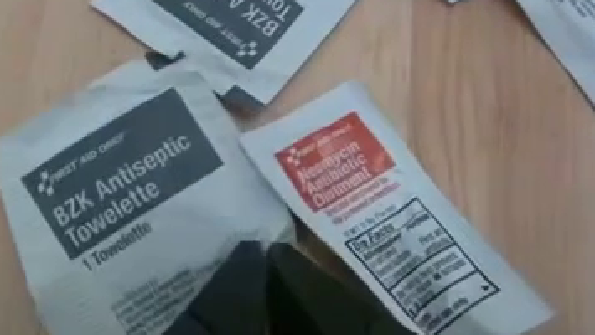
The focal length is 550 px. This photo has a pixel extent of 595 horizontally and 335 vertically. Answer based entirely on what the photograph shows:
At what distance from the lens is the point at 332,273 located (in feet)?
0.32

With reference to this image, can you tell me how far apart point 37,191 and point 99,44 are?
30mm

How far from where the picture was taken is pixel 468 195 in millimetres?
100

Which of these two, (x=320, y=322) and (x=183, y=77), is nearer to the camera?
(x=320, y=322)

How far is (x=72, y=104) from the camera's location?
0.10 m

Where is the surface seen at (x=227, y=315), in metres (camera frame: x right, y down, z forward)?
(-0.010, 0.020, 0.072)

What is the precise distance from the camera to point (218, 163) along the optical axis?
0.10 meters

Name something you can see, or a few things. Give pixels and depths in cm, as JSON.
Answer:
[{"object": "BZK antiseptic towelette packet", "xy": [126, 205], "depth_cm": 9.4}, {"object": "red-labelled packet", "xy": [389, 223], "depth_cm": 9.6}]

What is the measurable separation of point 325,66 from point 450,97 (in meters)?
0.02

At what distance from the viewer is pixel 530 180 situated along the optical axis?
10.2cm

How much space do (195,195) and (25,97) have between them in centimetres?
3.7

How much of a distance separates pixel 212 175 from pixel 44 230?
32mm

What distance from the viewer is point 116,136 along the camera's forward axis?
0.317ft

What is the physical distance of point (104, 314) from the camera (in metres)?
0.09

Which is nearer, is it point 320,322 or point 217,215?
point 320,322

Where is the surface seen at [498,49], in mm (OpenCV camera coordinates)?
(37, -22, 108)

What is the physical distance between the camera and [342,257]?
9.4cm
